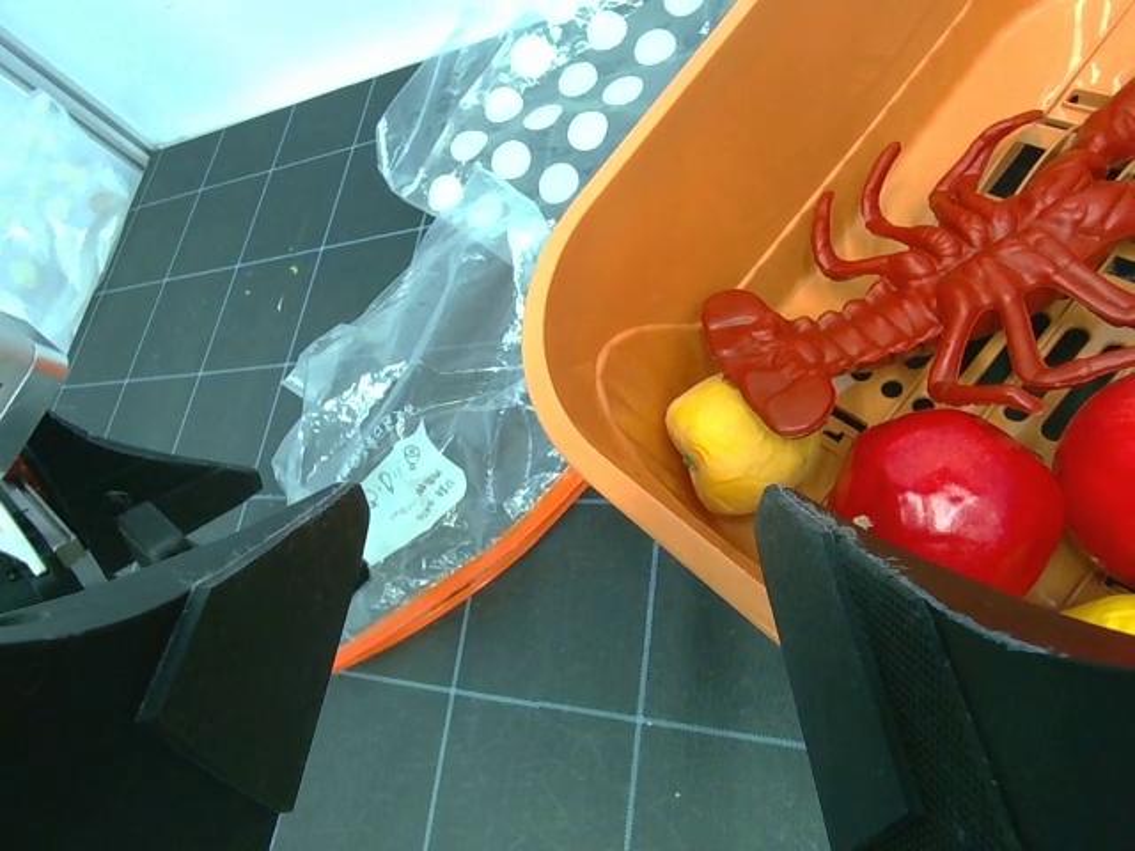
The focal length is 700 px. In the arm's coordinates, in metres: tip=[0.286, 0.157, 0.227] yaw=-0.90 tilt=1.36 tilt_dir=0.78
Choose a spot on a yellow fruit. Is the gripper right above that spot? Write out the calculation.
Yellow fruit: at (735, 456)
Where the gripper would land: (767, 647)
Gap right in the picture ≈ 0.011 m (as if seen from straight overhead; perspective puts the point's pixel left of the landing spot)
Gap up in the picture ≈ 0.062 m
Picture right, in the arm's axes = (cos(yaw), sin(yaw)) = (cos(-0.90), sin(-0.90)) = (0.622, -0.783)
Picture up, in the arm's axes = (-sin(yaw), cos(yaw)) = (0.783, 0.622)
Move = gap right × picture right + gap up × picture up = 0.011 × (0.622, -0.783) + 0.062 × (0.783, 0.622) = (0.055, 0.030) m
Target = tip + move = (0.286, 0.157) + (0.055, 0.030) = (0.341, 0.187) m
Distance to move = √(0.055² + 0.030²) = 0.063 m
Lined up (within 0.02 m)? 0.063 ≥ 0.02, so no
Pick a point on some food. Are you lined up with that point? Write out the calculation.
Food: at (940, 483)
Where the gripper would land: (767, 647)
Gap right in the picture ≈ 0.081 m
Gap up in the picture ≈ 0.034 m
Picture right, in the arm's axes = (cos(yaw), sin(yaw)) = (cos(-0.90), sin(-0.90)) = (0.622, -0.783)
Picture up, in the arm's axes = (-sin(yaw), cos(yaw)) = (0.783, 0.622)
Move = gap right × picture right + gap up × picture up = 0.081 × (0.622, -0.783) + 0.034 × (0.783, 0.622) = (0.077, -0.042) m
Target = tip + move = (0.286, 0.157) + (0.077, -0.042) = (0.363, 0.115) m
Distance to move = √(0.077² + (-0.042)²) = 0.088 m
Lined up (within 0.02 m)? 0.088 ≥ 0.02, so no
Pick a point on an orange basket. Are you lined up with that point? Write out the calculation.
Orange basket: at (793, 96)
Where the gripper would land: (767, 647)
Gap right in the picture ≈ 0.059 m
Gap up in the picture ≈ 0.195 m
Picture right, in the arm's axes = (cos(yaw), sin(yaw)) = (cos(-0.90), sin(-0.90)) = (0.622, -0.783)
Picture up, in the arm's axes = (-sin(yaw), cos(yaw)) = (0.783, 0.622)
Move = gap right × picture right + gap up × picture up = 0.059 × (0.622, -0.783) + 0.195 × (0.783, 0.622) = (0.189, 0.075) m
Target = tip + move = (0.286, 0.157) + (0.189, 0.075) = (0.475, 0.232) m
Distance to move = √(0.189² + 0.075²) = 0.203 m
Lined up (within 0.02 m)? 0.203 ≥ 0.02, so no
